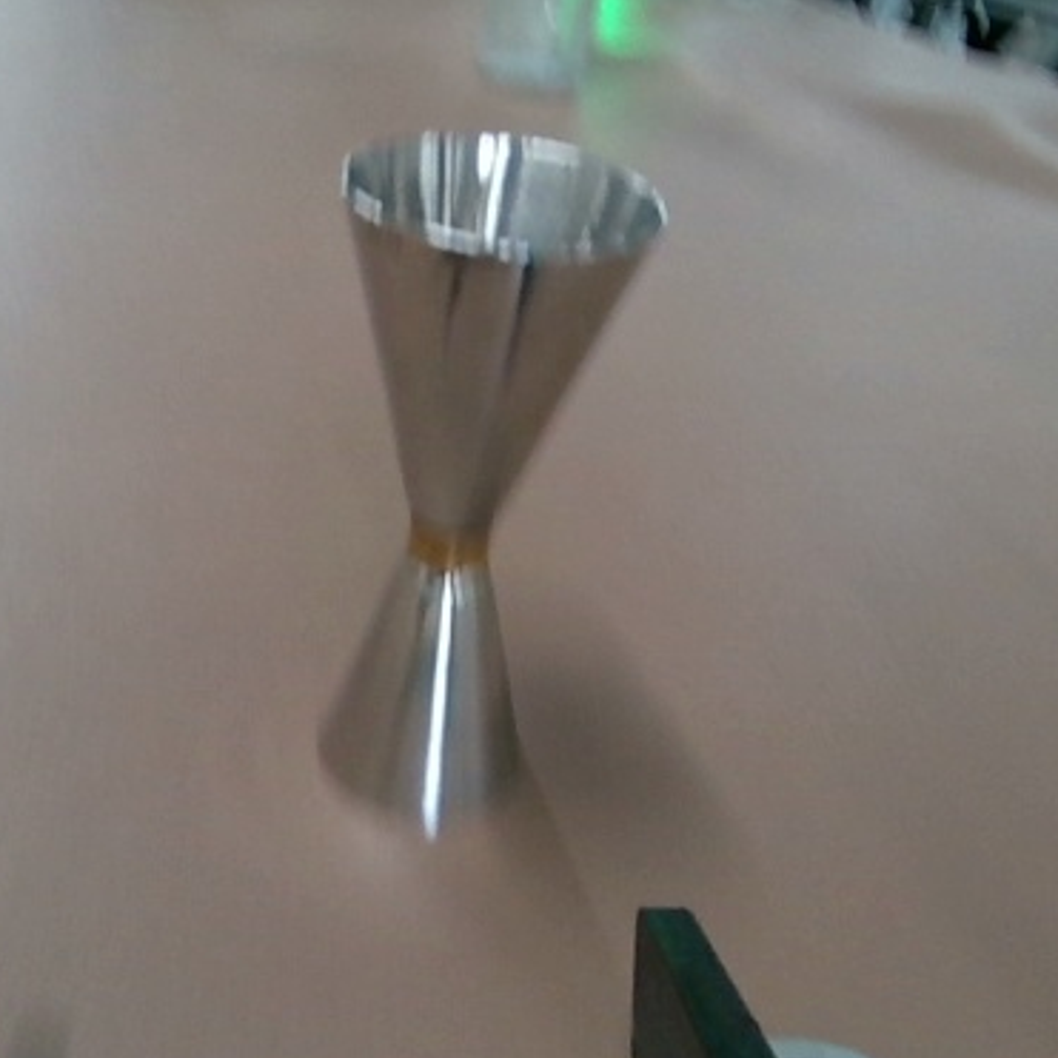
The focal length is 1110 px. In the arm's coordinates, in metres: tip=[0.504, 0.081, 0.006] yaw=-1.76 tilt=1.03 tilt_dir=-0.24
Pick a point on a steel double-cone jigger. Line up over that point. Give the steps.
Steel double-cone jigger: at (503, 218)
Spot straight below the gripper: (311, 992)
Error right in the picture ≈ 0.024 m
Error up in the picture ≈ 0.068 m
Picture right, in the arm's axes = (cos(yaw), sin(yaw)) = (cos(-1.76), sin(-1.76)) = (-0.188, -0.982)
Picture up, in the arm's axes = (-sin(yaw), cos(yaw)) = (0.982, -0.188)
Move = error right × picture right + error up × picture up = 0.024 × (-0.188, -0.982) + 0.068 × (0.982, -0.188) = (0.062, -0.036) m
Target = tip + move = (0.504, 0.081) + (0.062, -0.036) = (0.566, 0.045) m
Distance to move = √(0.062² + (-0.036)²) = 0.072 m
Lined up before the move (within 0.02 m)? 0.072 ≥ 0.02, so no
